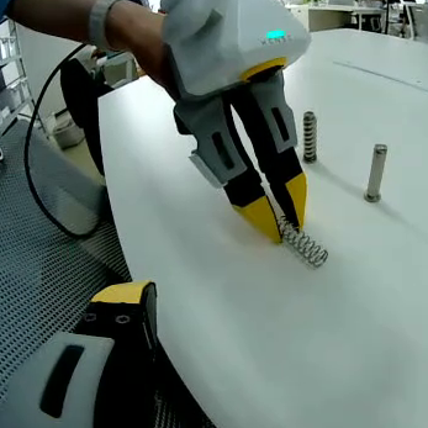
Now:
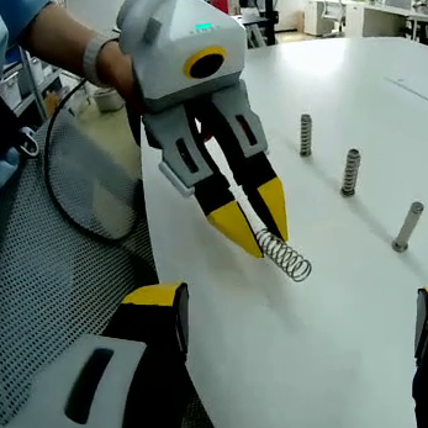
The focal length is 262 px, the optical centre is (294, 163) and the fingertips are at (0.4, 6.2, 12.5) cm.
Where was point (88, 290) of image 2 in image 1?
[57, 290]
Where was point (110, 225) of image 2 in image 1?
[75, 226]
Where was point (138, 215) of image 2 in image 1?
[104, 218]
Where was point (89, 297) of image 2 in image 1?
[59, 297]
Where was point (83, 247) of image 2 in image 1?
[50, 248]
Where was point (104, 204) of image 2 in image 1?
[67, 208]
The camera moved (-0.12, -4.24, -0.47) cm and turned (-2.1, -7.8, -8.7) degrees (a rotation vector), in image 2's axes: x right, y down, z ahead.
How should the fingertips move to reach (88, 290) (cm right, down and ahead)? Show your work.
Same point in image 1: (57, 290)
Lens distortion: too large to triangulate
Estimated depth ≈ 15.3 cm
Right of the camera ≈ -17.7 cm
Down from the camera ≈ 10.9 cm
Offset = (right, down, depth) − fingertips = (-17.7, 10.9, 15.3) − (0.4, 6.2, 12.5) = (-18.1, 4.7, 2.8) cm
Is that point where the fingertips would close? no
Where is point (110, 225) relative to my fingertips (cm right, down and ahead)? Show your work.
Same point in image 1: (75, 226)
Lens distortion: too large to triangulate
Estimated depth ≈ 23.4 cm
Right of the camera ≈ -20.4 cm
Down from the camera ≈ 6.8 cm
Offset = (right, down, depth) − fingertips = (-20.4, 6.8, 23.4) − (0.4, 6.2, 12.5) = (-20.8, 0.6, 10.9) cm
Is that point where the fingertips would close? no
